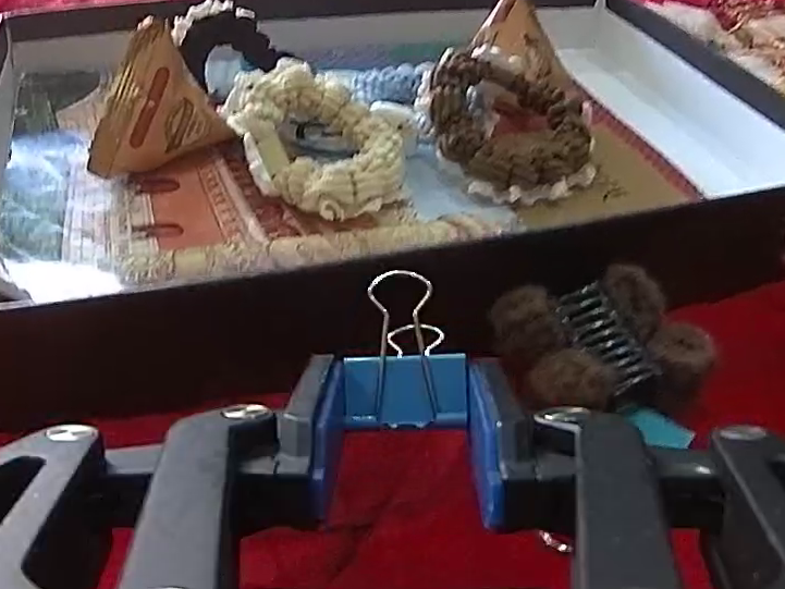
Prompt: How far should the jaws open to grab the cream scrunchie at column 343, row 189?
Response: 7.3 cm

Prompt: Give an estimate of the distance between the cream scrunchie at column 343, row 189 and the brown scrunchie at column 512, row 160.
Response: 6.3 cm

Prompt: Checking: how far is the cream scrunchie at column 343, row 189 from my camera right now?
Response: 27.0 cm

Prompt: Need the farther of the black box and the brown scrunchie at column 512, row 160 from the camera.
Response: the brown scrunchie

